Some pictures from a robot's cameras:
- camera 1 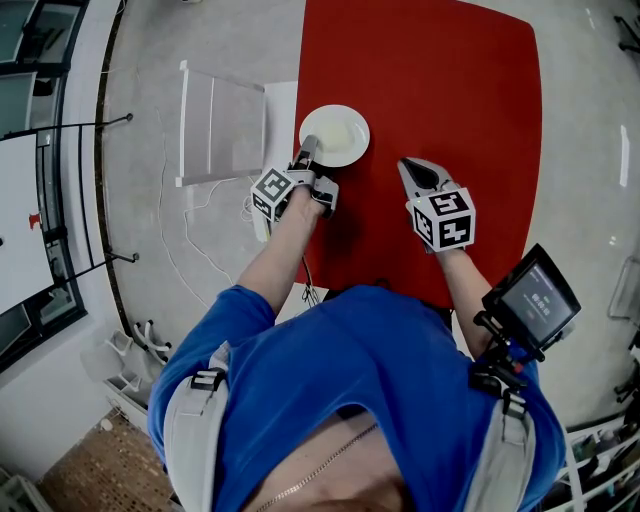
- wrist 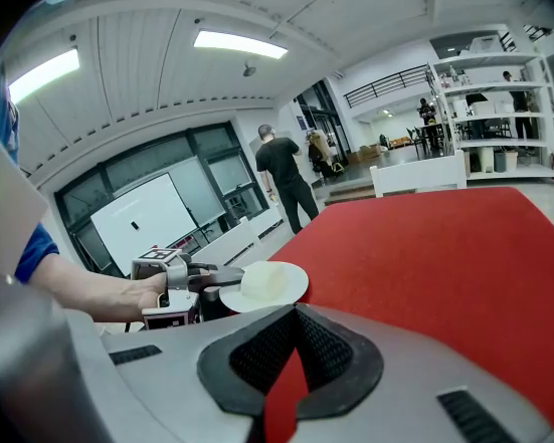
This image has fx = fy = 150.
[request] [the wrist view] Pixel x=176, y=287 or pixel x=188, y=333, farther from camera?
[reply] pixel x=176, y=287
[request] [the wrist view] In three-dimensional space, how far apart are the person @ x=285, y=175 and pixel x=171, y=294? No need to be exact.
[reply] 1773 millimeters
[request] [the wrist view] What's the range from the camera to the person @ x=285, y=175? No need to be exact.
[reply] 1801 millimeters
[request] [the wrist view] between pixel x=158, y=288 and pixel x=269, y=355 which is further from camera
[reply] pixel x=158, y=288
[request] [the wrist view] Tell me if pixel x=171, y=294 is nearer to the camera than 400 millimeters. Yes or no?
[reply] yes
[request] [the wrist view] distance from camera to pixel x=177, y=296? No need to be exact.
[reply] 166 millimeters
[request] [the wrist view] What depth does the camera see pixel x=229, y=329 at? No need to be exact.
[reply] 55 millimeters
